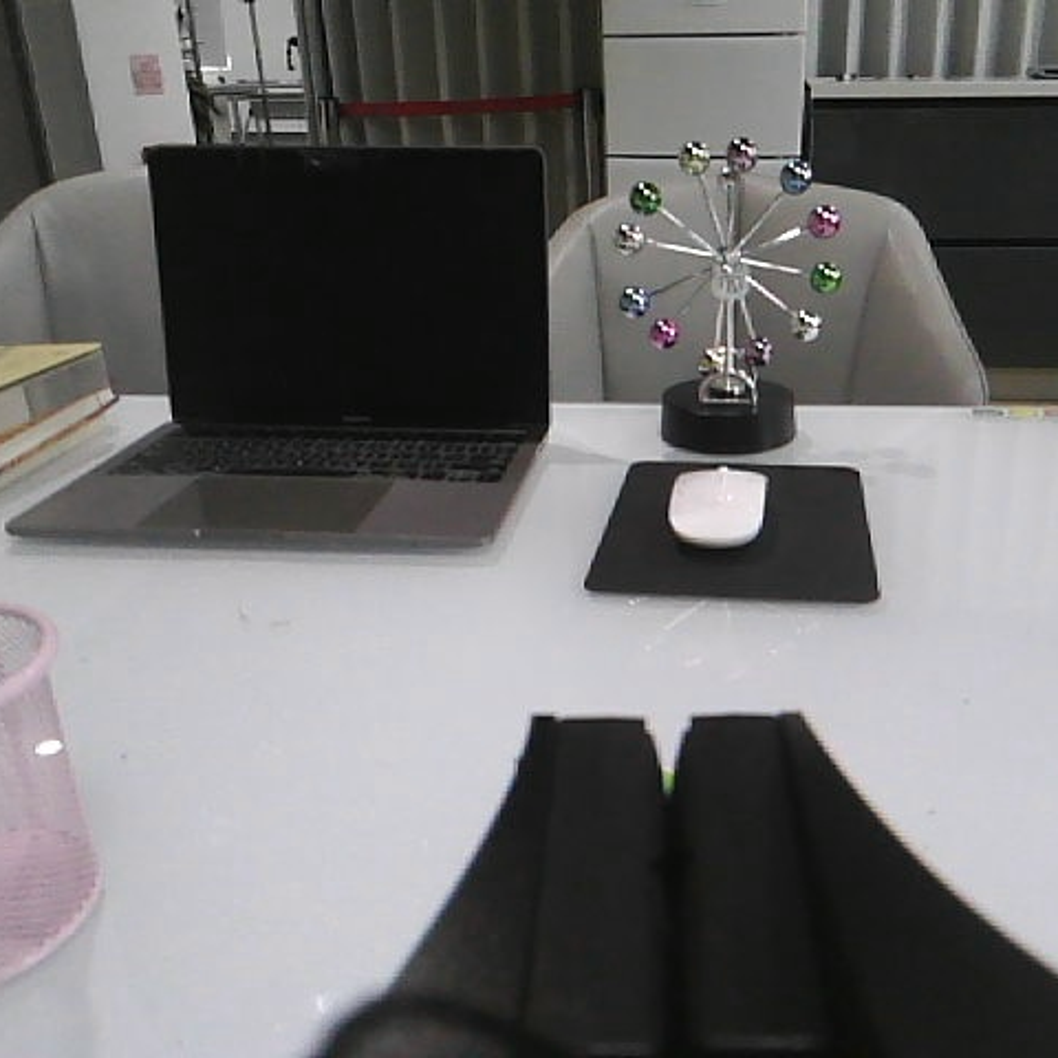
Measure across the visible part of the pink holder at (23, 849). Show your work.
Physical span ≈ 11.7 cm
Edges: (26, 611), (26, 968)
Span in the image = 968 − 611 = 357 px
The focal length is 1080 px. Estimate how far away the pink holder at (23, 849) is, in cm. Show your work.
Distance = focal length × physical span / span in the image = 1080 × 11.7 / 357 = 35.4 cm
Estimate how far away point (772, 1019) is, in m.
0.078
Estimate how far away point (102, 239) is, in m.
1.211
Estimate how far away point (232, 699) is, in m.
0.509
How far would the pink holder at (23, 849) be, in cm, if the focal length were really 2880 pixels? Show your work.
Distance = focal length × physical span / span in the image = 2880 × 11.7 / 357 = 94.4 cm
